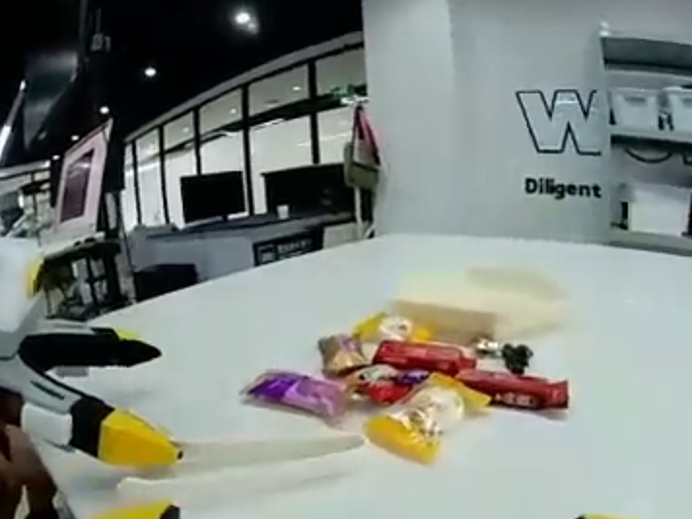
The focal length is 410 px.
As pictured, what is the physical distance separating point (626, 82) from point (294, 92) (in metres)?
3.092

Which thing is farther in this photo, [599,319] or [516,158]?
[516,158]

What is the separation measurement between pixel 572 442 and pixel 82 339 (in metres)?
0.359

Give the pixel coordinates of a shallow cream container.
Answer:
(481, 302)

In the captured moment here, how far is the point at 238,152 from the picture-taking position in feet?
14.905

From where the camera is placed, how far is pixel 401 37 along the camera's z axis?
2.659 metres

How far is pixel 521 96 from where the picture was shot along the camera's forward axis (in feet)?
8.161

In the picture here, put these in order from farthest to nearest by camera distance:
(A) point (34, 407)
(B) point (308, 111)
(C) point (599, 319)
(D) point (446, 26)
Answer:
(B) point (308, 111), (D) point (446, 26), (C) point (599, 319), (A) point (34, 407)

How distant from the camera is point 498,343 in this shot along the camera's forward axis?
0.360 m

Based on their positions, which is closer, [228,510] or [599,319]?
[228,510]

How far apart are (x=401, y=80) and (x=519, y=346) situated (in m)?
2.760

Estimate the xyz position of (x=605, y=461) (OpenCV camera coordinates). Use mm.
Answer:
(148, 109, 178)

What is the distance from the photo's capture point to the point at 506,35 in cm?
246.2

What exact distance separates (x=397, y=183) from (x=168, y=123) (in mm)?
3967

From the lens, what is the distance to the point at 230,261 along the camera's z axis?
8.014 ft

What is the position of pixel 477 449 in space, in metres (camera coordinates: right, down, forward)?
(0.076, 0.108, 0.210)

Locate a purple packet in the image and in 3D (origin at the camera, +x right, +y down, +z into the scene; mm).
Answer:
[296,393], at (-35, 92, 271)

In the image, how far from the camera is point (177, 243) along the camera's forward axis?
2698 millimetres

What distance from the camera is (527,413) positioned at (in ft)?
0.794
